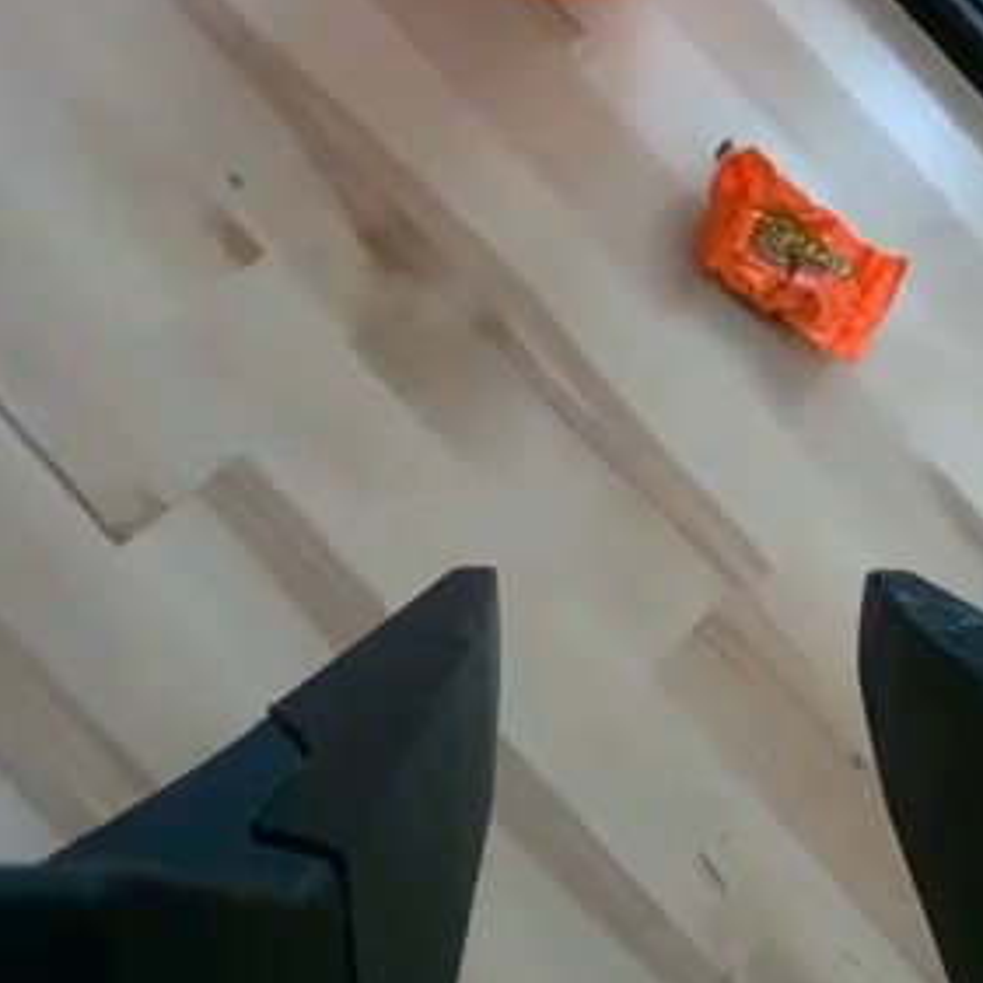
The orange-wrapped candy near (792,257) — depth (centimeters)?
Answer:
Roughly 38.6 cm
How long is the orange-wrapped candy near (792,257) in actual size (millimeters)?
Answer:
Roughly 72 mm
